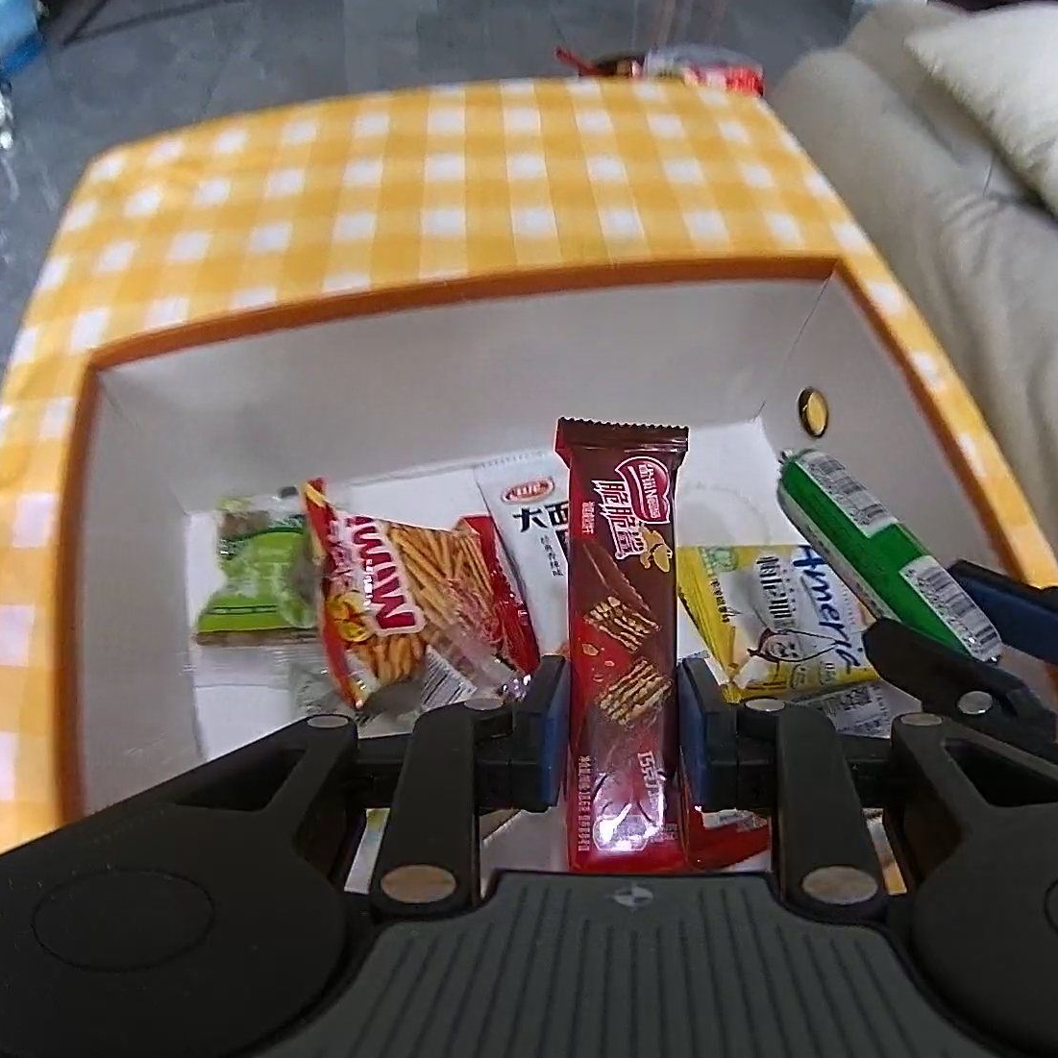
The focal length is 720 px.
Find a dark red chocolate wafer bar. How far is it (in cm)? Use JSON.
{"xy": [620, 802], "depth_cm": 13.2}
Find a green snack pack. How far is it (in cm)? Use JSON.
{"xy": [887, 568], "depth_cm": 17.2}
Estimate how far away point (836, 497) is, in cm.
18.6
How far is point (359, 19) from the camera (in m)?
1.354
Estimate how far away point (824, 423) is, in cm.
30.8
